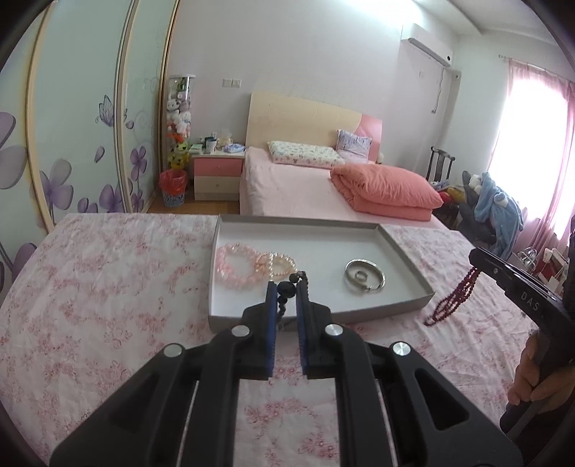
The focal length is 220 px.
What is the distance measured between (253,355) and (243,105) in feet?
7.48

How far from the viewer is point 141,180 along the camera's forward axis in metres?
1.52

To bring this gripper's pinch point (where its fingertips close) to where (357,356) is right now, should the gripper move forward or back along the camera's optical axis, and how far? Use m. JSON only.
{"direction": "back", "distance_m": 0.071}

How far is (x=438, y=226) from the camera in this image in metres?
1.34

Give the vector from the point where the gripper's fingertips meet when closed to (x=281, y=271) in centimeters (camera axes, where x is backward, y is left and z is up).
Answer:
(-19.8, 0.7, -2.1)

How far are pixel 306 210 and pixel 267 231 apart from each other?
819 millimetres

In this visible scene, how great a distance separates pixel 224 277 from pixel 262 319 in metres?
0.22

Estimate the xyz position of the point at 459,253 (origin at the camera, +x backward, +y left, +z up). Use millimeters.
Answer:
(-483, -489, -55)

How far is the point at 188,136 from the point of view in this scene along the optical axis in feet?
5.90

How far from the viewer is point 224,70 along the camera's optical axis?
5.348 ft

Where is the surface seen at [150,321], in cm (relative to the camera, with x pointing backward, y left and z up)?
(-21.6, 16.6, -10.6)

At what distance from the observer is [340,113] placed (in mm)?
2049

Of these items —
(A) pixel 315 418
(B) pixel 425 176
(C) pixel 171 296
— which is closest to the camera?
(A) pixel 315 418

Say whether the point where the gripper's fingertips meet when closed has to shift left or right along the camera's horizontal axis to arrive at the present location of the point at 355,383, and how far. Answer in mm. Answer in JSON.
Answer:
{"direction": "right", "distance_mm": 19}

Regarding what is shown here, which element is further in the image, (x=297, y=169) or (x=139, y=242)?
(x=297, y=169)

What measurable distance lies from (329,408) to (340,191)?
4.771ft

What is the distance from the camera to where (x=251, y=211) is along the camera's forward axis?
1.25 metres

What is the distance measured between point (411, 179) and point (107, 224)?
5.246 feet

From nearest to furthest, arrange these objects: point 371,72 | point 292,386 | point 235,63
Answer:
point 292,386, point 235,63, point 371,72

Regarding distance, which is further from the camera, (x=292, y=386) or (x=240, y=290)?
(x=240, y=290)

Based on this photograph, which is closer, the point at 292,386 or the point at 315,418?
the point at 315,418

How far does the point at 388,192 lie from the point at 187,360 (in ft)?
4.46

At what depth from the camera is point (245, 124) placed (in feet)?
6.57

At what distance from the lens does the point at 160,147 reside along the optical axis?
6.041 feet

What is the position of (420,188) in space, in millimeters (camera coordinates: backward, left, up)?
(-1277, -903, 312)

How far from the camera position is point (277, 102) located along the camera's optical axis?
1.88 metres

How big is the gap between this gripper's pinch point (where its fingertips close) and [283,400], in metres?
0.14
